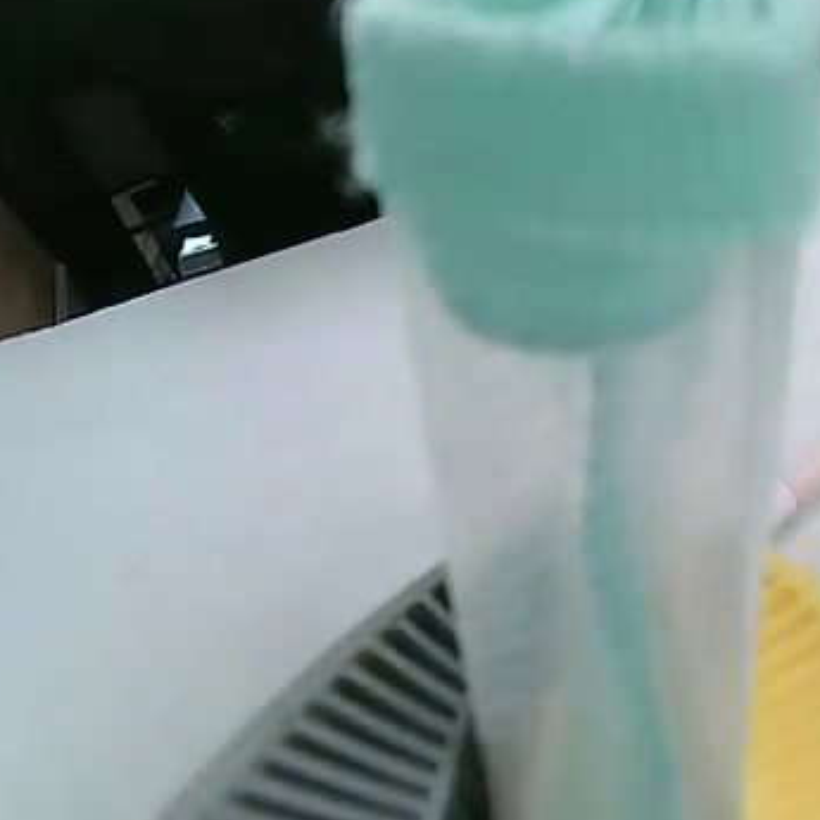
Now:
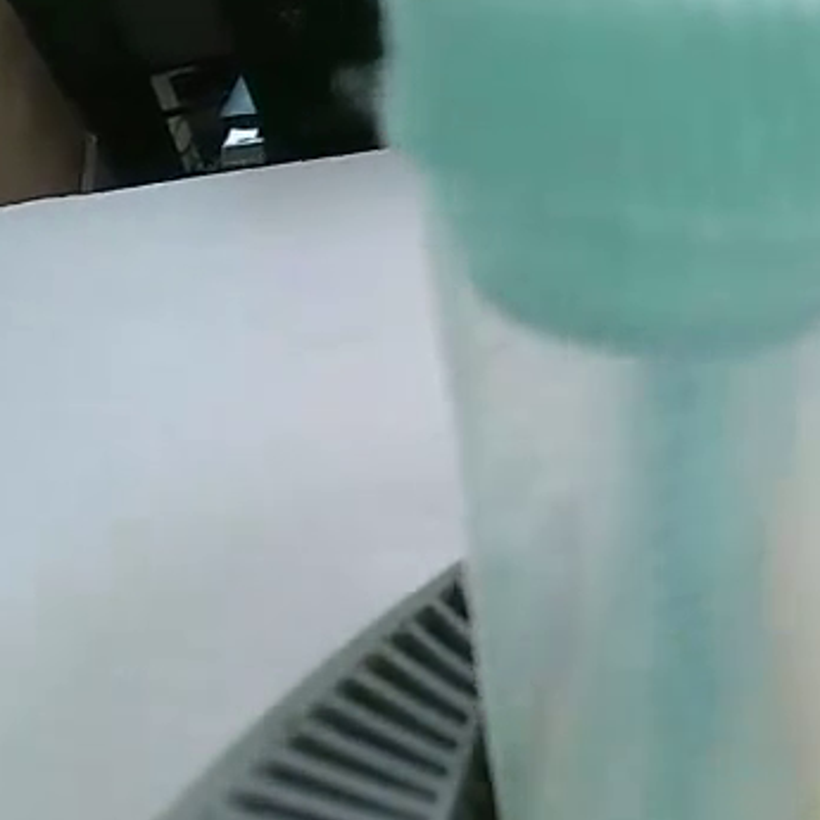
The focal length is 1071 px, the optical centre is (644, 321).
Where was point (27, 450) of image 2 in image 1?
[16, 588]
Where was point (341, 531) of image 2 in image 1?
[326, 616]
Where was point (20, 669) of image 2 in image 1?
[34, 803]
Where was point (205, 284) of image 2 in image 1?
[169, 397]
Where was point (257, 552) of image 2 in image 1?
[249, 651]
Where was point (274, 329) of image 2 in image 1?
[240, 430]
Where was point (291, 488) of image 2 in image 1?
[274, 583]
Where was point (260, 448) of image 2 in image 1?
[239, 548]
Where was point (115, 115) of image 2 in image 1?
[80, 240]
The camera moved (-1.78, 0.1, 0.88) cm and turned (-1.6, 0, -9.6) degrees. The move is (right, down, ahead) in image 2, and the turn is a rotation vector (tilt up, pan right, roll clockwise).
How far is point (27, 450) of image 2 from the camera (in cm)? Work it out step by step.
Match in image 1: (16, 588)
Lens distortion: small
Corrected for the turn = (16, 588) rotated by (1.6, 0, 9.6) degrees = (-14, 449)
Shift in x = -14 - 27 = -41 px
Pixels from centre = -14 - 644 = -658 px
Depth = (focal length × move right - pixels from centre × move ahead) / shift = (1071 × (-1.78) - (-658) × 0.88) / (-41) = (-1906.38 - (-579.04)) / (-41) = -1327.34 / (-41) = 32.4 cm
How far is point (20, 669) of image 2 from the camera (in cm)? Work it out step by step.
Match in image 1: (34, 803)
Lens distortion: small
Corrected for the turn = (34, 803) rotated by (1.6, 0, 9.6) degrees = (-28, 661)
Shift in x = -28 - 20 = -48 px
Pixels from centre = -28 - 644 = -672 px
Depth = (focal length × move right - pixels from centre × move ahead) / shift = (1071 × (-1.78) - (-672) × 0.88) / (-48) = (-1906.38 - (-591.36)) / (-48) = -1315.02 / (-48) = 27.4 cm
